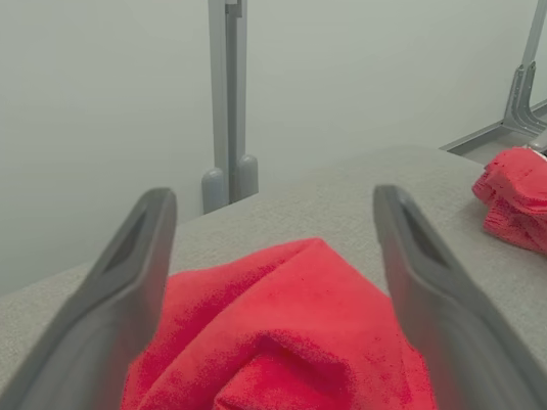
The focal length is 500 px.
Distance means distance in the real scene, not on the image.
<question>What's the length of the vector from pixel (35, 216) to pixel (505, 356)?</question>
<answer>0.657 metres</answer>
<question>What's the depth to pixel (473, 249)?</question>
<answer>0.413 metres</answer>
<question>Does pixel (232, 217) lie farther from the camera than pixel (35, 216)?</question>
<answer>No</answer>
<question>What is the distance between the camera and pixel (95, 393)?</question>
<answer>0.068 metres</answer>
<question>If I'm looking through this camera, how far away is pixel (16, 70)?</question>
<answer>0.543 metres</answer>
<question>how far is it pixel (95, 393) to pixel (473, 249)</question>
<answer>0.392 metres</answer>
